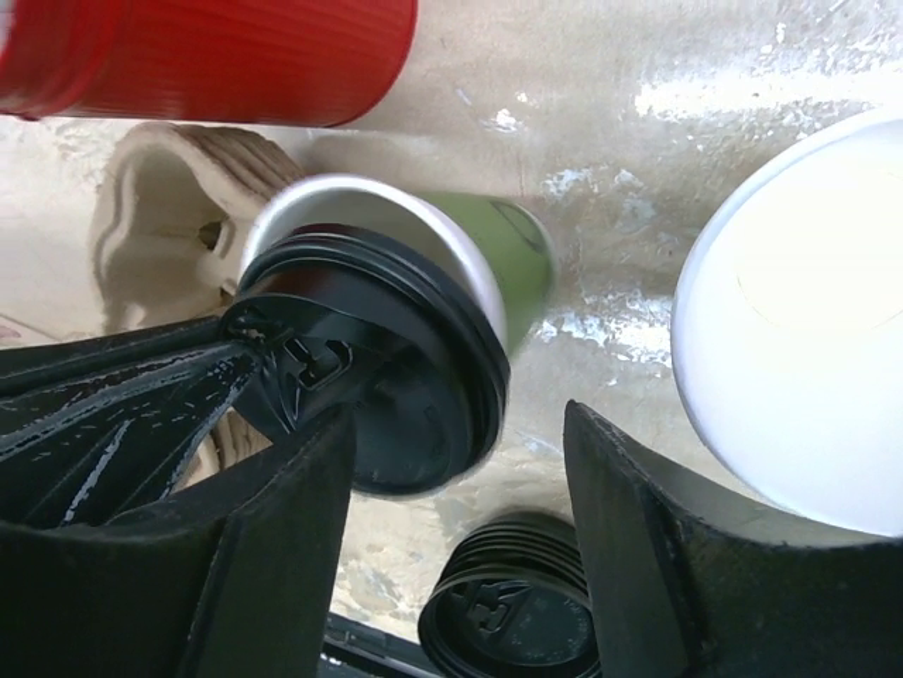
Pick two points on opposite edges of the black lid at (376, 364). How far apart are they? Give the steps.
Real size ≈ 8.2 cm
Endpoints: (240, 284), (497, 436)
Size in pixels = √((497 - 240)² + (436 - 284)²) = 299 px
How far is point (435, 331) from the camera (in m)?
0.132
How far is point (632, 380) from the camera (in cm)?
24.5
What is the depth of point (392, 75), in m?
0.243
